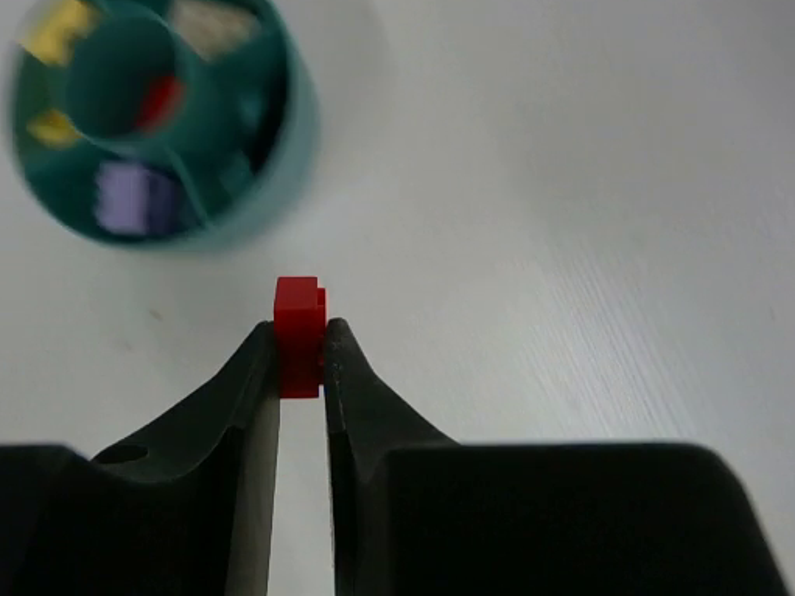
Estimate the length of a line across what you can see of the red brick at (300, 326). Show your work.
Actual span ~ 2.8 cm
Endpoints: (300, 277), (300, 397)
Span in pixels = 397 - 277 = 120 px
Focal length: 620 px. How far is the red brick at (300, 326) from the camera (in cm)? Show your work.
Distance from the camera = focal length * actual span / span in pixels = 620 * 2.8 / 120 = 14.5 cm
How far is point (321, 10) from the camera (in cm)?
37.5
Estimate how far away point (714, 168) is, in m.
0.334
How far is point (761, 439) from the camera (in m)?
0.321
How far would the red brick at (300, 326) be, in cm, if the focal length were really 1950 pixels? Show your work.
Distance from the camera = focal length * actual span / span in pixels = 1950 * 2.8 / 120 = 45.5 cm
